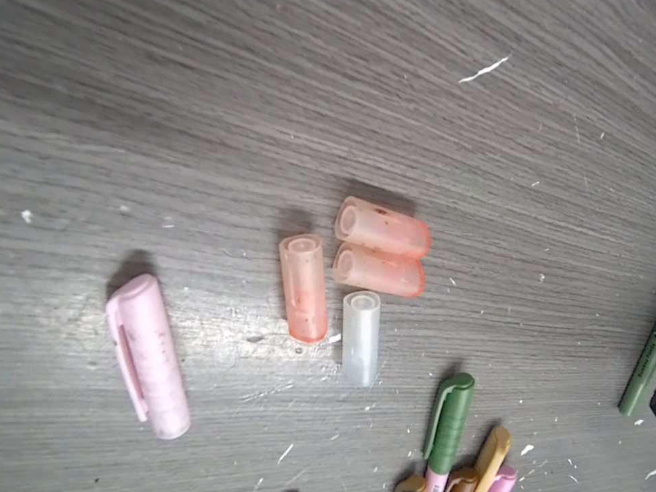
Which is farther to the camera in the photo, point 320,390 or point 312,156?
point 320,390

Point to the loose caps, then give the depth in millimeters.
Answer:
[371,257], 173 millimeters

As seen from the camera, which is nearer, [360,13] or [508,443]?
[360,13]

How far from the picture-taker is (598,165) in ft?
0.731

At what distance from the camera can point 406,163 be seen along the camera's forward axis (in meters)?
0.177

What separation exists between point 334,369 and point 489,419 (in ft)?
0.407

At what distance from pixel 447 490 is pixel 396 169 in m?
0.194

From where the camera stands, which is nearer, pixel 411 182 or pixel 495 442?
pixel 411 182

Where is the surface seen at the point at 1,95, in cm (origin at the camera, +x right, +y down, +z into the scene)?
(-8.2, -3.5, 11.9)

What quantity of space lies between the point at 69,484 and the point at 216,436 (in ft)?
0.175

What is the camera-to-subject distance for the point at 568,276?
0.811ft

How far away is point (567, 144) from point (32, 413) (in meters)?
0.237

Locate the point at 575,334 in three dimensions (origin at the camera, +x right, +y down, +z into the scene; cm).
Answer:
(15.3, 5.1, 27.3)

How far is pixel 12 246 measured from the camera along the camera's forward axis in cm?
13.3

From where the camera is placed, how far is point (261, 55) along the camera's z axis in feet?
0.463

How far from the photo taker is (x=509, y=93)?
0.605 ft

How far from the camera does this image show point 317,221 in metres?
0.170

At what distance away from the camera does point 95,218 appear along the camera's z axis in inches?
5.47
